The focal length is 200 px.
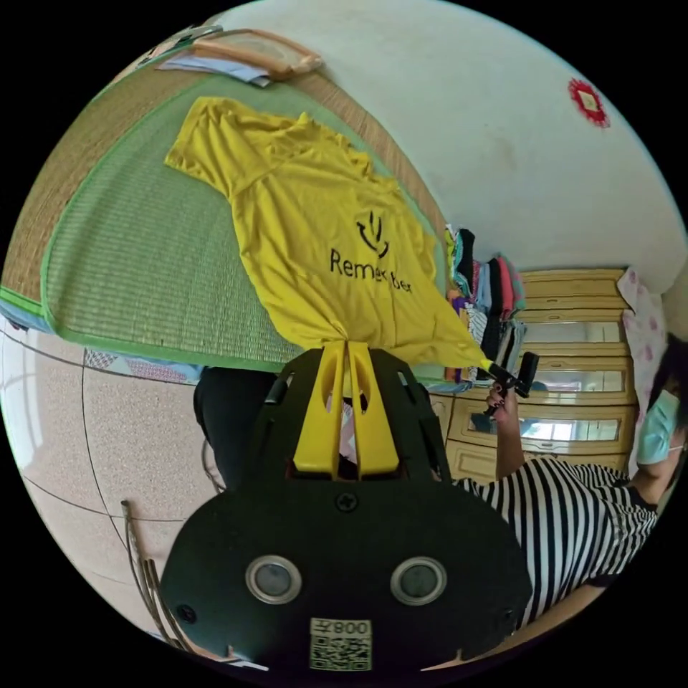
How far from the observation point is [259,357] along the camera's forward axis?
0.751ft

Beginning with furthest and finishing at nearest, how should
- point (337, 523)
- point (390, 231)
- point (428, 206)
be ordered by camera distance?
point (428, 206) > point (390, 231) > point (337, 523)

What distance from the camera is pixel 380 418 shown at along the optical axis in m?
0.077

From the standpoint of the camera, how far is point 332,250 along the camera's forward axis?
1.008ft

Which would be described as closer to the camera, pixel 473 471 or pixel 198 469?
pixel 198 469

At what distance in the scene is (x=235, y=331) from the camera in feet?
0.687

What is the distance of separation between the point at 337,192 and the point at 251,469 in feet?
1.377

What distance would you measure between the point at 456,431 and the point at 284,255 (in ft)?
4.718

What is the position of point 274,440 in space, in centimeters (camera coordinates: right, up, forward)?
(-2.6, -3.3, 6.8)

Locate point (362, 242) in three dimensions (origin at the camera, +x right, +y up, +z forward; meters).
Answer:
(0.034, 0.206, 0.357)

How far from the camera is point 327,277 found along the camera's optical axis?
29.6 centimetres

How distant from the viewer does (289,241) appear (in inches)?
9.91

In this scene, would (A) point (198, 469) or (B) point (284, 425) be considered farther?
(A) point (198, 469)

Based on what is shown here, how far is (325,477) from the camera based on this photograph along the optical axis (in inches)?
2.38

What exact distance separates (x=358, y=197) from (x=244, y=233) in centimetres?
27.4

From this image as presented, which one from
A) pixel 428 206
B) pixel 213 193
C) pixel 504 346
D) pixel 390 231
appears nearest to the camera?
pixel 213 193

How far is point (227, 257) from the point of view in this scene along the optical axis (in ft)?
0.658

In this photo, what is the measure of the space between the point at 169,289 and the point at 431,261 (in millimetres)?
698

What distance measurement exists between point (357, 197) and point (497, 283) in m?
1.018

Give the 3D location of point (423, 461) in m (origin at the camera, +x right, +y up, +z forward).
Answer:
(0.027, -0.039, 0.061)

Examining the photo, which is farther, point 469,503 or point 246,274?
point 246,274

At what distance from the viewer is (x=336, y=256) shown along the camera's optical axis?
31.3 centimetres

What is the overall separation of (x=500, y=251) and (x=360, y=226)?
1.166m
